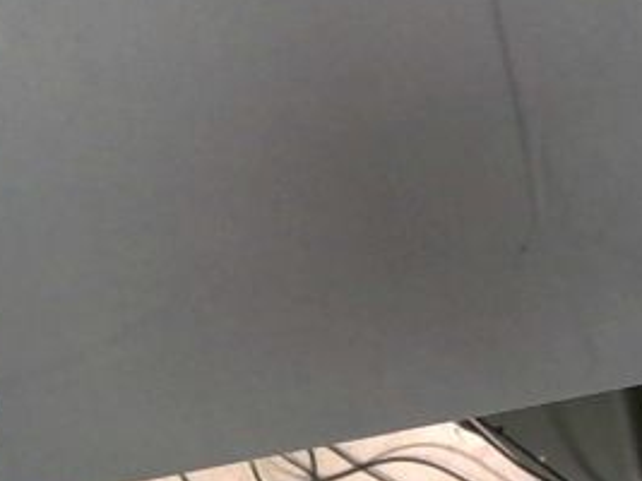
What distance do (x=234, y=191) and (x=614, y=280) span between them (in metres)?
0.144

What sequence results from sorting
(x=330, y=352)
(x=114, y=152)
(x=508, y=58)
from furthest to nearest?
1. (x=330, y=352)
2. (x=114, y=152)
3. (x=508, y=58)

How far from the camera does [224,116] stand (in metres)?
0.330

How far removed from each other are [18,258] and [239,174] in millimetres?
90

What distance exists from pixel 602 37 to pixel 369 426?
174 millimetres

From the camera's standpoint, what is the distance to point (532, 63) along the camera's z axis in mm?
316

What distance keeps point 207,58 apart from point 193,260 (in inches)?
3.02

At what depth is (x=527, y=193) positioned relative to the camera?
33.5 cm

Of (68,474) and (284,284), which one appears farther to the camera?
(68,474)

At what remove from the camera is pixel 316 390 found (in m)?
0.372

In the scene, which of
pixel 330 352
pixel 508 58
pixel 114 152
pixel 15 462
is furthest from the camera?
pixel 15 462

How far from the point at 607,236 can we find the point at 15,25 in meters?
0.222

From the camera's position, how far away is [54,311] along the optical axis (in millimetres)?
363

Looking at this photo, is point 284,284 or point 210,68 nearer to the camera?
point 210,68

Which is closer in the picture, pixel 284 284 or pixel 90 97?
pixel 90 97

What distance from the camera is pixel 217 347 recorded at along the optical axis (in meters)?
0.367

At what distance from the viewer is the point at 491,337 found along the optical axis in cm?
35.9

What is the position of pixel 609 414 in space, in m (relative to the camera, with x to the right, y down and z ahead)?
(0.296, 0.178, 0.965)

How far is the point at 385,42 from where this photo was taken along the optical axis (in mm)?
316

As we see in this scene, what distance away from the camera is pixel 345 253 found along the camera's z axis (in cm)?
34.9

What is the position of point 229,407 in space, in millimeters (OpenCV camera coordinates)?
(-36, 65, 377)

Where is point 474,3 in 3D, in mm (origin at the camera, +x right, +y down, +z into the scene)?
(52, -80, 309)

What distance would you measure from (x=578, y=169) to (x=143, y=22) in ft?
0.526
